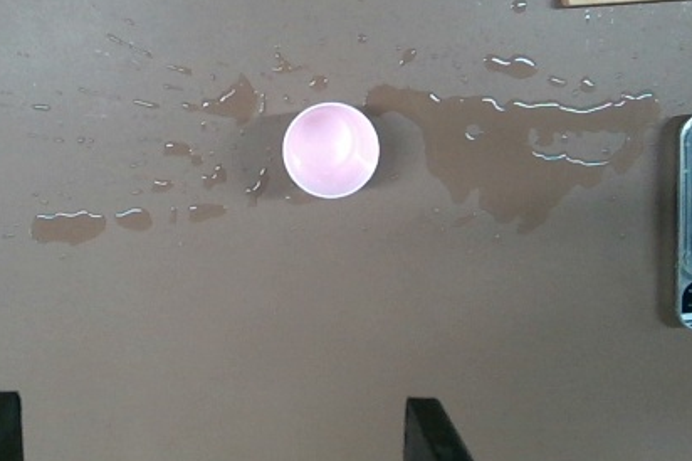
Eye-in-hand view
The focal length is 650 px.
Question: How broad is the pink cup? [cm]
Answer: 8

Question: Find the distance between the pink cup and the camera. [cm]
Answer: 57

